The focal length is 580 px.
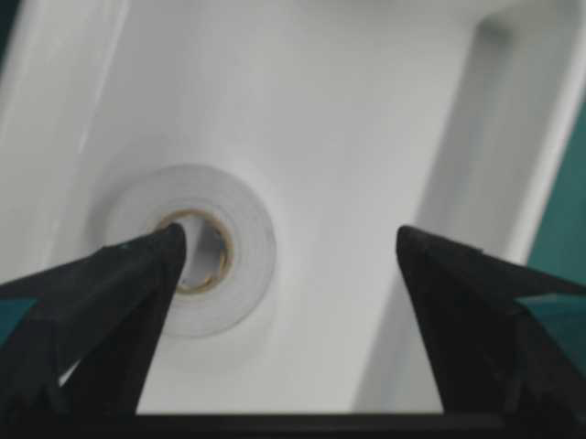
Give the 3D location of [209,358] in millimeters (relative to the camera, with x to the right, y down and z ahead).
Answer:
(-35, 68, 276)

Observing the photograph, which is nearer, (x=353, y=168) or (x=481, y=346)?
(x=481, y=346)

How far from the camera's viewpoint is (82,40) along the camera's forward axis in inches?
10.12

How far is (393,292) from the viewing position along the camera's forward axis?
0.902 ft

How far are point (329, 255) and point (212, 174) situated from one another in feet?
0.221

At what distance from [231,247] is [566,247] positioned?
15.7cm

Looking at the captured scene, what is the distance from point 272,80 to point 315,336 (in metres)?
0.122

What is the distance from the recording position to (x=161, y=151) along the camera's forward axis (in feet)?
0.899

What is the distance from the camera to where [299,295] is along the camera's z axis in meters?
0.275

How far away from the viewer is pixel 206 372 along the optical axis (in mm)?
276

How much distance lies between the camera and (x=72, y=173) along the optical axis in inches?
10.74

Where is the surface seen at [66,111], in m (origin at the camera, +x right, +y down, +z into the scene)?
(-0.098, -0.047, 0.262)

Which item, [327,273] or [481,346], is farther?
[327,273]

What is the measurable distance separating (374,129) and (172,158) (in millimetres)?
96

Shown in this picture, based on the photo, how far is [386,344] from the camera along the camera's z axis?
275 millimetres

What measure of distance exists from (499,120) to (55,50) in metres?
0.197

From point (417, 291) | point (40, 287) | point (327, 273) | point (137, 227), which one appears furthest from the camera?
point (327, 273)

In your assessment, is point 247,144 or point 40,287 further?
point 247,144

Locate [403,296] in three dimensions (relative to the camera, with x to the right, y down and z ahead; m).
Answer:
(0.056, 0.039, 0.275)

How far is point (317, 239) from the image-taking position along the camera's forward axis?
275 millimetres

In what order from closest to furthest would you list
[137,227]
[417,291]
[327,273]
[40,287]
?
[40,287], [417,291], [137,227], [327,273]

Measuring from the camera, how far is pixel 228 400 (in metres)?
0.276

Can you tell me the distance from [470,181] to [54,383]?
0.222 metres
